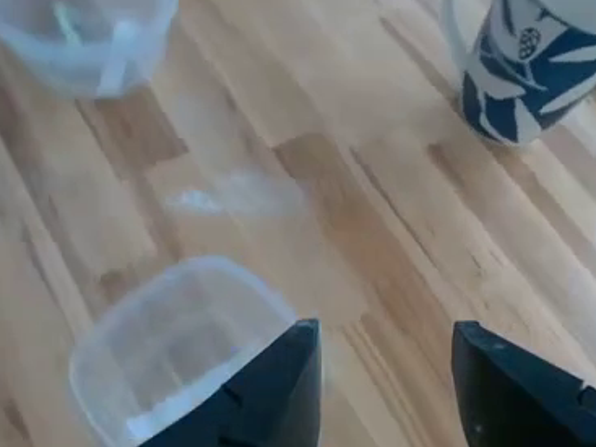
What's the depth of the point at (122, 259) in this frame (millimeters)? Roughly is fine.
283 millimeters
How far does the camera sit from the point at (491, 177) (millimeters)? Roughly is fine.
345 millimeters
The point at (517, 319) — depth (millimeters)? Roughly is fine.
297 millimeters
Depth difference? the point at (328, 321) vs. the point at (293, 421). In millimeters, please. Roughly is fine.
207 millimeters
